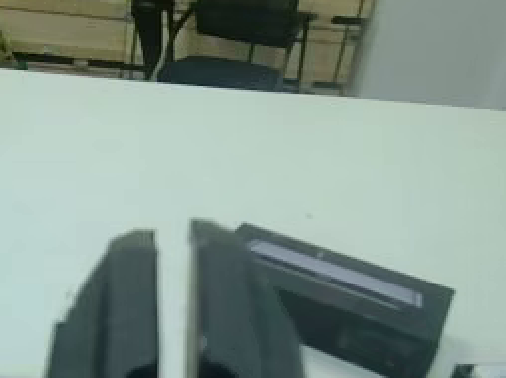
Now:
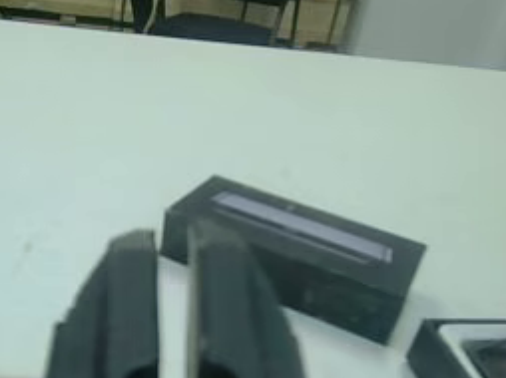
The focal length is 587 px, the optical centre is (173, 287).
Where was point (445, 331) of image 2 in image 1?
[478, 371]
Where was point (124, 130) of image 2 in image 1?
[151, 176]
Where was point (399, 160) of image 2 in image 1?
[417, 202]
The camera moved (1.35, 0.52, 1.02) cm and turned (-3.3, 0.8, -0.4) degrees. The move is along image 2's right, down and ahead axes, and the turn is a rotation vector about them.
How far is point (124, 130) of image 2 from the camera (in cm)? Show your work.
In image 1: (151, 176)
Lens distortion: small
Corrected for the turn = (151, 176) rotated by (3.3, -0.8, 0.4) degrees = (143, 140)
Shift in x = 143 − 124 = 19 px
Pixels from centre = 143 − 173 = -30 px
Depth = (focal length × move right − pixels from centre × move ahead) ÷ shift = (587 × 1.35 − (-30) × 1.02) ÷ 19 = (792.45 − (-30.6)) ÷ 19 = 823.05 ÷ 19 = 43.3 cm
